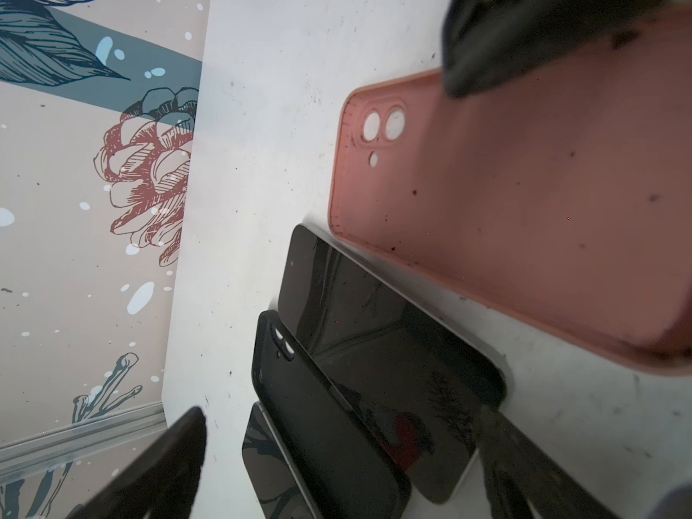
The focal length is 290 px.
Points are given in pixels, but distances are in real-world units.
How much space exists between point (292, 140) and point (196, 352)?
33.0 centimetres

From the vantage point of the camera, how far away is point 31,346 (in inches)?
17.22

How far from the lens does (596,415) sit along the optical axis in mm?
93

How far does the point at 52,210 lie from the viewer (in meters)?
0.38

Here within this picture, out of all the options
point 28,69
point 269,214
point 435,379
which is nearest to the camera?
point 435,379

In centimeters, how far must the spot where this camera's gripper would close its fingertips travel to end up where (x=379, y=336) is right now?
5.9

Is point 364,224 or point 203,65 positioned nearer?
point 364,224

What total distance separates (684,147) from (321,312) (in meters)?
0.16

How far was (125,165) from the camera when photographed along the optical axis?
40.0 centimetres

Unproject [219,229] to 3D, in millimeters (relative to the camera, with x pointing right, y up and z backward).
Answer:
(-148, 33, -337)

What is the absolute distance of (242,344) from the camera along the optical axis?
293 millimetres

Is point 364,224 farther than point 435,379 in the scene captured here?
Yes

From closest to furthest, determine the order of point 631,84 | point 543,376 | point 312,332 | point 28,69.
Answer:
point 631,84
point 543,376
point 312,332
point 28,69

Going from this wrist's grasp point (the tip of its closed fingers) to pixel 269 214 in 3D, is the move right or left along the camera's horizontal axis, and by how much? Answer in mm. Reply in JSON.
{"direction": "left", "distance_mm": 63}

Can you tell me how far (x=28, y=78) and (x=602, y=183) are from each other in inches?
20.35

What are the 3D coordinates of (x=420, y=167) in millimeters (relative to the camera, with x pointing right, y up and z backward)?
(33, 39, -132)

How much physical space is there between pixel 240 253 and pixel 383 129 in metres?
0.20

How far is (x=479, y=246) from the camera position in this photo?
4.47 inches

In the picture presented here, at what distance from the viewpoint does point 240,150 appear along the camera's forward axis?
290mm

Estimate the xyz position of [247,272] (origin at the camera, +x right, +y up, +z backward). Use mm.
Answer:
(-97, -12, -282)

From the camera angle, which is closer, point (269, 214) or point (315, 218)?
point (315, 218)

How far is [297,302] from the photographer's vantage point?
0.661 ft

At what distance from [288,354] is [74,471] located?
59.4 cm

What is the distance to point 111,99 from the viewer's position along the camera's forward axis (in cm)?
36.1

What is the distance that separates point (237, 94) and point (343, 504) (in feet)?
1.11

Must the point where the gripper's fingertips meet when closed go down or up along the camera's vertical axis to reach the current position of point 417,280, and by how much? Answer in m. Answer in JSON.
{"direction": "up", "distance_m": 0.040}

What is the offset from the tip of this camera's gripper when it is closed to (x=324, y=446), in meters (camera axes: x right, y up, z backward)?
(-0.011, -0.063, -0.094)
